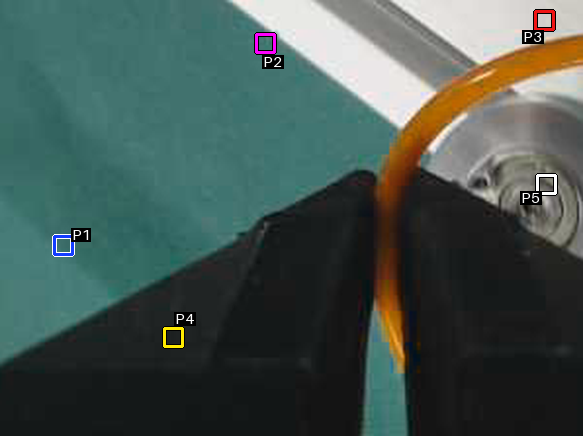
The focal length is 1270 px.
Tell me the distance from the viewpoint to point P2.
Roughly 26.3 centimetres
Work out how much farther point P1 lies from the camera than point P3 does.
Roughly 9.0 centimetres
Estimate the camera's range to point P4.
Roughly 9.2 centimetres
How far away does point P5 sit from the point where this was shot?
Roughly 17.7 centimetres
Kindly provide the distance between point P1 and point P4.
Roughly 21.1 centimetres
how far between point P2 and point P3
Roughly 7.2 centimetres
